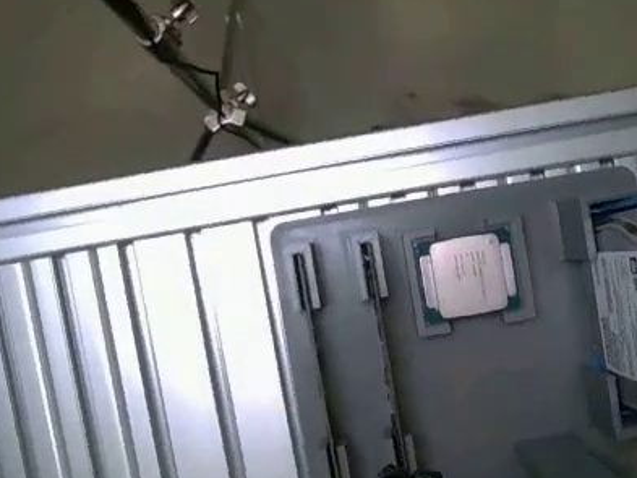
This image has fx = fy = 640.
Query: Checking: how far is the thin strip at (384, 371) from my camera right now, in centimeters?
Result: 34
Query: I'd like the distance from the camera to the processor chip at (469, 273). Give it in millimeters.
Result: 338
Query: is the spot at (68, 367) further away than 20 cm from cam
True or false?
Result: True.
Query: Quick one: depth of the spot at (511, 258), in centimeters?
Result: 34
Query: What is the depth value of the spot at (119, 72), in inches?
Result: 50
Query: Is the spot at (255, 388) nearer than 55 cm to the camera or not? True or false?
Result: True.
